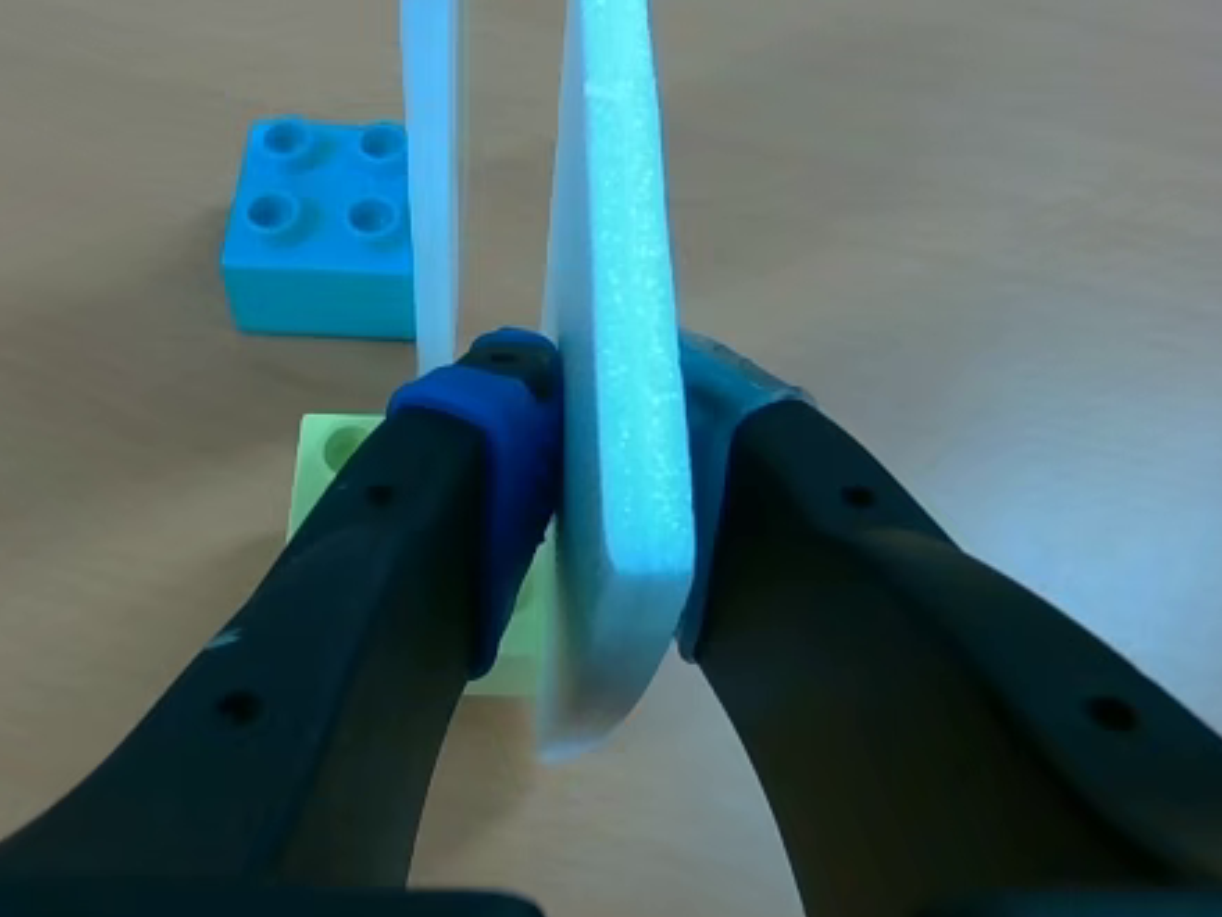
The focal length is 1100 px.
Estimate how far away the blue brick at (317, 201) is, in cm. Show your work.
Real size ≈ 3.5 cm
Edge pixels: (317, 123), (317, 334)
Size in pixels = 334 - 123 = 211 px
Distance = focal length * real size / size in pixels = 1100 * 3.5 / 211 = 18.2 cm
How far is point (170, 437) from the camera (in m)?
0.17
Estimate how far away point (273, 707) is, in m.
0.07
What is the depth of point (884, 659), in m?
0.08
